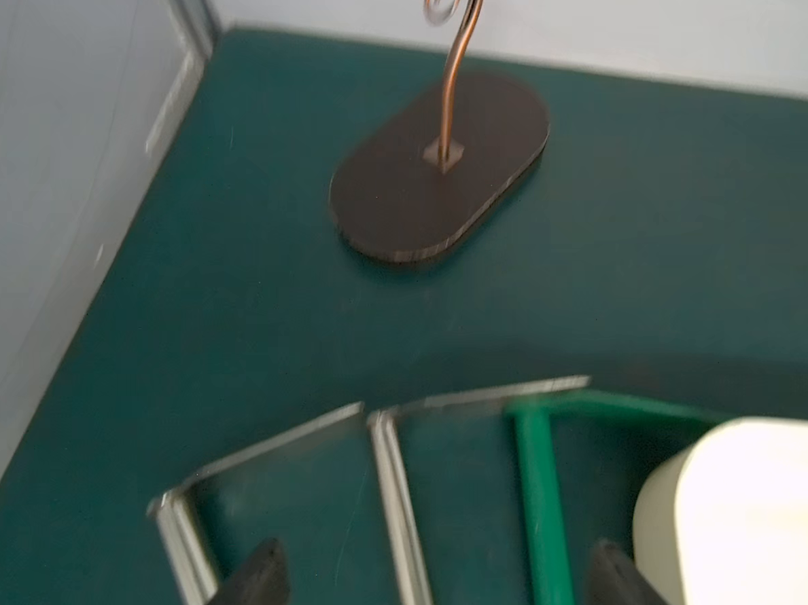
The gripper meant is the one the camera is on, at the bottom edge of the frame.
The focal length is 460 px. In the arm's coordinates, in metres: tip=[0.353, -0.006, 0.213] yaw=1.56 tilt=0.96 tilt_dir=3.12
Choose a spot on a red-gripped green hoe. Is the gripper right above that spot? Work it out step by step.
Red-gripped green hoe: at (542, 538)
Going straight down, the gripper lands at: (431, 574)
Offset right in the image: about 0.063 m
Offset up in the image: about 0.016 m
Image right, in the arm's axes = (cos(yaw), sin(yaw)) = (cos(1.56), sin(1.56)) = (0.011, 1.000)
Image up, in the arm's axes = (-sin(yaw), cos(yaw)) = (-1.000, 0.011)
Move = offset right * image right + offset up * image up = 0.063 * (0.011, 1.000) + 0.016 * (-1.000, 0.011) = (-0.015, 0.063) m
Target = tip + move = (0.353, -0.006) + (-0.015, 0.063) = (0.338, 0.057) m
Length of the move = sqrt((-0.015)^2 + 0.063^2) = 0.065 m
Lined up (within 0.02 m)? 0.065 >= 0.02, so no
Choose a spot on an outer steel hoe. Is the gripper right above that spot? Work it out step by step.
Outer steel hoe: at (180, 538)
Going straight down, the gripper lands at: (431, 574)
Offset right in the image: about -0.141 m
Offset up in the image: about 0.016 m
Image right, in the arm's axes = (cos(yaw), sin(yaw)) = (cos(1.56), sin(1.56)) = (0.011, 1.000)
Image up, in the arm's axes = (-sin(yaw), cos(yaw)) = (-1.000, 0.011)
Move = offset right * image right + offset up * image up = -0.141 * (0.011, 1.000) + 0.016 * (-1.000, 0.011) = (-0.018, -0.141) m
Target = tip + move = (0.353, -0.006) + (-0.018, -0.141) = (0.335, -0.147) m
Length of the move = sqrt((-0.018)^2 + (-0.141)^2) = 0.142 m
Lined up (within 0.02 m)? 0.142 >= 0.02, so no
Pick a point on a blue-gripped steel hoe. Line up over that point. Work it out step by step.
Blue-gripped steel hoe: at (405, 538)
Going straight down, the gripper lands at: (431, 574)
Offset right in the image: about -0.015 m
Offset up in the image: about 0.017 m
Image right, in the arm's axes = (cos(yaw), sin(yaw)) = (cos(1.56), sin(1.56)) = (0.011, 1.000)
Image up, in the arm's axes = (-sin(yaw), cos(yaw)) = (-1.000, 0.011)
Move = offset right * image right + offset up * image up = -0.015 * (0.011, 1.000) + 0.017 * (-1.000, 0.011) = (-0.017, -0.015) m
Target = tip + move = (0.353, -0.006) + (-0.017, -0.015) = (0.336, -0.021) m
Length of the move = sqrt((-0.017)^2 + (-0.015)^2) = 0.023 m
Lined up before the move (within 0.02 m)? 0.023 >= 0.02, so no
